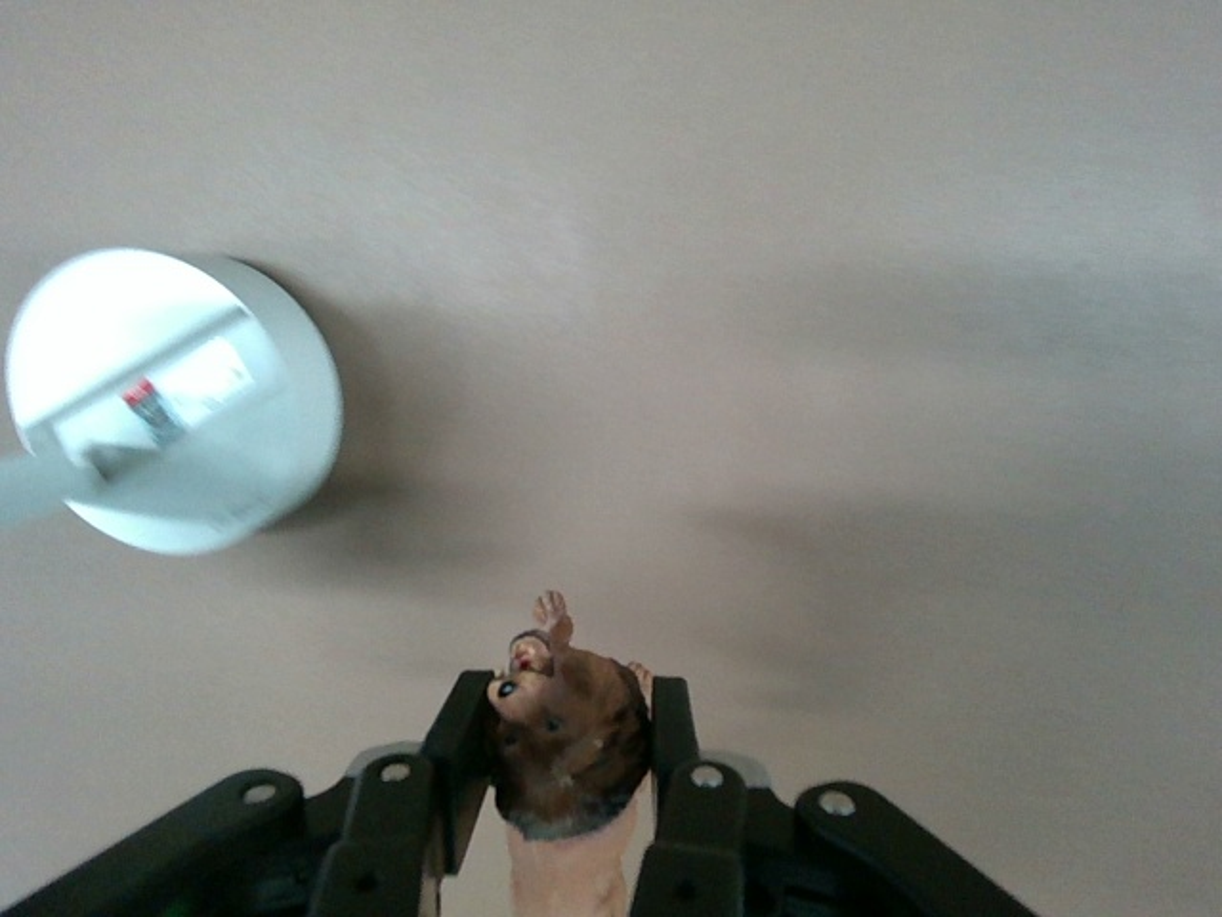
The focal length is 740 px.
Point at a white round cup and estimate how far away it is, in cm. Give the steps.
Position in the image: (172, 404)
Opposite edges: (157, 550), (186, 259)
Size in pixels = √((186 - 157)² + (550 - 259)²) = 292 px
True size ≈ 11.3 cm
Depth = focal length · true size / size in pixels = 740 · 11.3 / 292 = 28.6 cm
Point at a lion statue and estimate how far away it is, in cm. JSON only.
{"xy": [564, 725], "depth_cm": 12.8}
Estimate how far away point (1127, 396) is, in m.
0.271
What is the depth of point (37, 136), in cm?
29.3
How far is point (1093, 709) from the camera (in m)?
0.301
